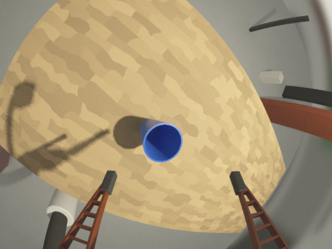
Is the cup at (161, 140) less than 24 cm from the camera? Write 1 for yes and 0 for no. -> 0
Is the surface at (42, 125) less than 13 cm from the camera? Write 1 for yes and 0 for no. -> 0
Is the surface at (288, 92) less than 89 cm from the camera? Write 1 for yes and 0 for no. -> 0
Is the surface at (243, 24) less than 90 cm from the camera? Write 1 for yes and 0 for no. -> 0
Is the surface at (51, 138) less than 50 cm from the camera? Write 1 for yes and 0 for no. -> 1
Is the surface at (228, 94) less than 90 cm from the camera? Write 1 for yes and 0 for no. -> 1
